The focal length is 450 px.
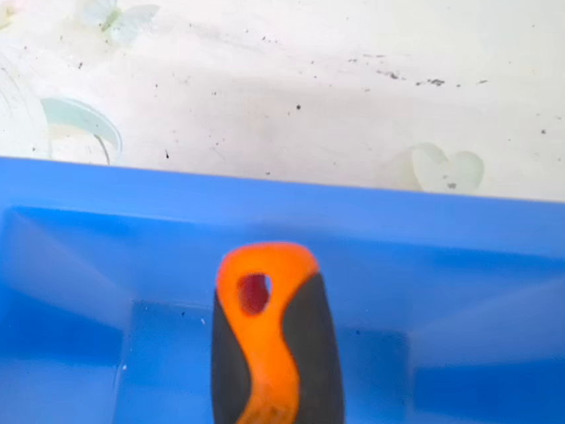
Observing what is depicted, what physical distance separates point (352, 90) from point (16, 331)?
0.193 meters

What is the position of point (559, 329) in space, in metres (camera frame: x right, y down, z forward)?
(0.062, 0.026, 0.112)

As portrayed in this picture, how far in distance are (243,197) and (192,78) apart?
0.156m

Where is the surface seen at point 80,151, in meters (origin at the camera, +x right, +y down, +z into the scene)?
(-0.108, -0.029, 0.223)

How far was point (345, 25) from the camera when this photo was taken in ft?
0.837

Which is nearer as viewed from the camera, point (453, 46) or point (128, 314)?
point (128, 314)

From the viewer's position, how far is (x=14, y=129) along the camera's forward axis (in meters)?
0.224

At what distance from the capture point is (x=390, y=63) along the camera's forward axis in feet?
0.818

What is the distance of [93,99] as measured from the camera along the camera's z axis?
0.762ft

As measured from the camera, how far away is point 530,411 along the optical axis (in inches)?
4.66

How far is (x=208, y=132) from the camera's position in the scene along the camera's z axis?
231 mm

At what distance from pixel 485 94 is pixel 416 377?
0.454ft

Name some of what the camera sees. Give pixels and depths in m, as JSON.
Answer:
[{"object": "screwdriver", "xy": [273, 394], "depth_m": 0.075}]

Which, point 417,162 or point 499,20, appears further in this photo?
point 499,20

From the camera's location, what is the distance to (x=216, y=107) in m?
0.235

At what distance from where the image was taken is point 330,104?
24.0cm

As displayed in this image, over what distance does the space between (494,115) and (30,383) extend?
0.766 feet

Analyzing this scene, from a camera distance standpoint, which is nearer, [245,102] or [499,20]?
[245,102]
